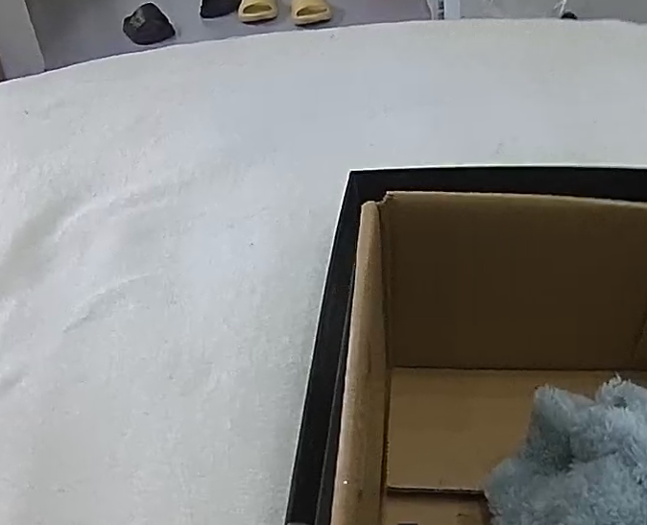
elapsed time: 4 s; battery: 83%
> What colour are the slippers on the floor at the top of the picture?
Yellow
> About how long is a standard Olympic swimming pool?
An Olympic swimming pool is 50 metres long.
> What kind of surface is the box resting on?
A soft white cloth surface
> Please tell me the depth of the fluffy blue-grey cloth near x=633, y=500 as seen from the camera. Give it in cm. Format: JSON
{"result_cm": 17.4}
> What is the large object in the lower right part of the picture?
An open cardboard box
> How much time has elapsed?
4 s
